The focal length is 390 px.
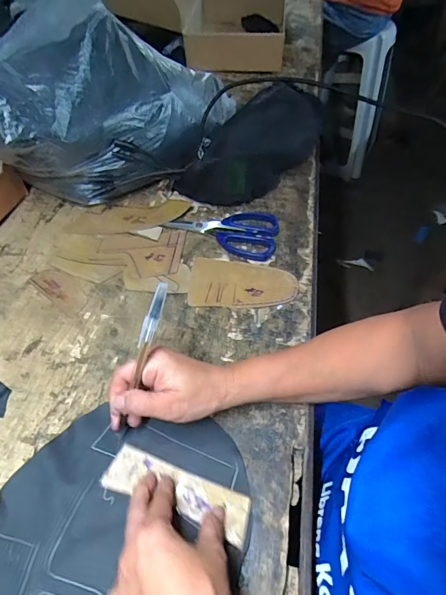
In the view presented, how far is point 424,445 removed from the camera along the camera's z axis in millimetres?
232

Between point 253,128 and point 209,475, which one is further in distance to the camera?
point 253,128

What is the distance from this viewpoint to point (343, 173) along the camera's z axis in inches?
66.81

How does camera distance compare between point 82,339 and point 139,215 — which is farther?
point 139,215

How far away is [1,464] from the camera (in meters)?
0.356

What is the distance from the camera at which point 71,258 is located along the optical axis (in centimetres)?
51.3

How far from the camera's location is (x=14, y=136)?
0.428 m

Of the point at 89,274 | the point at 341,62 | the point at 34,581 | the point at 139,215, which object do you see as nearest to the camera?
the point at 34,581

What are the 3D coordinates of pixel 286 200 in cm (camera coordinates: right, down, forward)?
(9.6, -14.8, 58.6)

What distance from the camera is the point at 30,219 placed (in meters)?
0.559

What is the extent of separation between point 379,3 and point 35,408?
5.306ft

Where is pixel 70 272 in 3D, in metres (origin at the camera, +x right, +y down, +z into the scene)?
(-0.196, -0.032, 0.498)

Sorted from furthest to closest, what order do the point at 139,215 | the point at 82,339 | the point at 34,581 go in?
the point at 139,215
the point at 82,339
the point at 34,581

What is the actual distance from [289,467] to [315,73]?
82.1cm

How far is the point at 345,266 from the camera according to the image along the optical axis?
146.3 cm

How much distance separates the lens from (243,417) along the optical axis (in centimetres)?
38.5

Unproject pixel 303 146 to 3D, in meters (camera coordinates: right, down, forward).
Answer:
(0.128, -0.242, 0.616)

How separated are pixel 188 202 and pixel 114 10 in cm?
49.9

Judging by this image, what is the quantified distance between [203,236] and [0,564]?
15.88 inches

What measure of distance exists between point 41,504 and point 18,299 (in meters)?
0.244

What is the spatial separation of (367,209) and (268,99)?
1313 mm

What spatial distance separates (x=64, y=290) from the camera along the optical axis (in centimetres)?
48.1

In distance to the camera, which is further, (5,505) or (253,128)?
(253,128)
